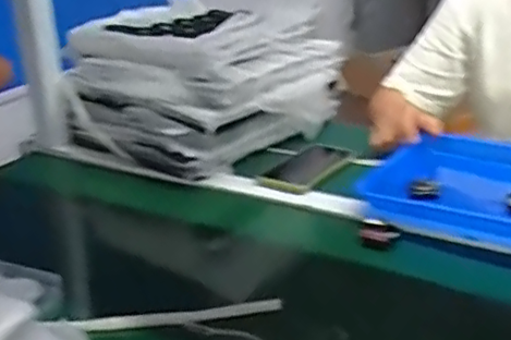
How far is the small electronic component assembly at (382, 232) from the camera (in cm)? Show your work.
Opposite edges: (358, 234), (401, 234)
Actual size ≈ 4.9 cm
Size in the image = 401 − 358 = 43 px
Focal length ≈ 670 px
Distance from the camera = focal length × actual size / size in the image = 670 × 4.9 / 43 = 76.3 cm
